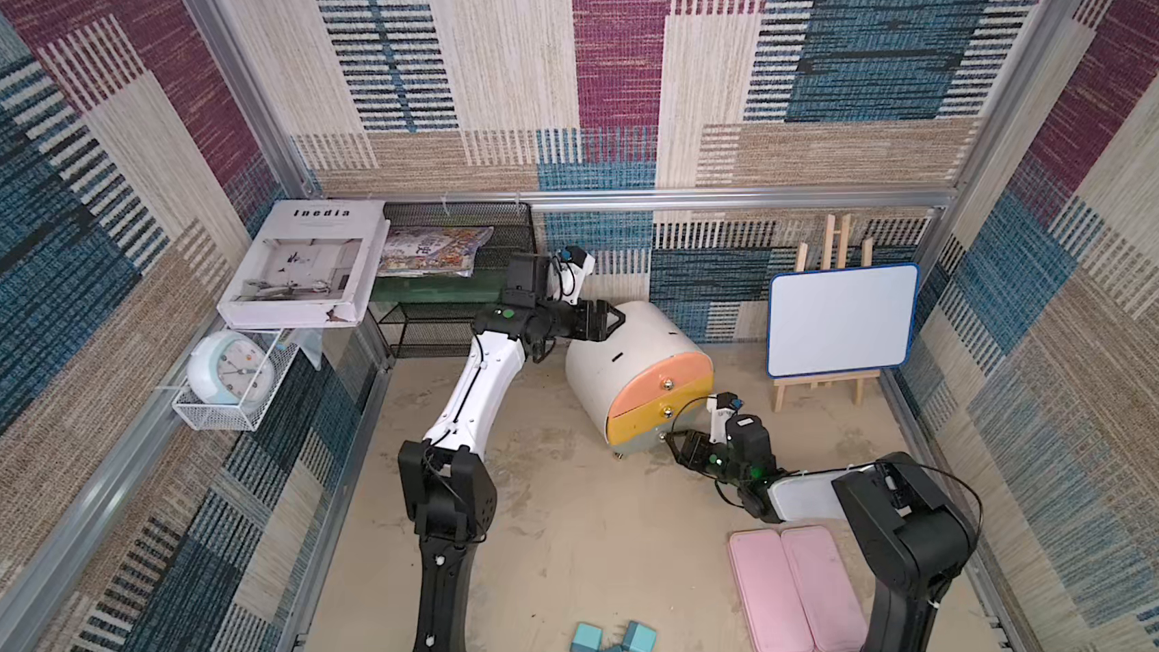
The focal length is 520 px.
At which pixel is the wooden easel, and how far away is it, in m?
(843, 222), 0.967 m
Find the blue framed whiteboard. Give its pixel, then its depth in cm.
(855, 317), 102.4 cm
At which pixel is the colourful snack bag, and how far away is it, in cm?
(408, 250), 85.7 cm
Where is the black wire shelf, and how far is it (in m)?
(413, 329), 1.205 m
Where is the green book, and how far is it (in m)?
(417, 289), 0.952 m
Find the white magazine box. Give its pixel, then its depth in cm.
(319, 258), 77.3 cm
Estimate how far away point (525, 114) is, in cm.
85.2
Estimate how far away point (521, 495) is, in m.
0.993
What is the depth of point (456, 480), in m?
0.582
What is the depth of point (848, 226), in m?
0.971
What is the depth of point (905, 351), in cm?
106.7
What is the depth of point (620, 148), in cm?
90.1
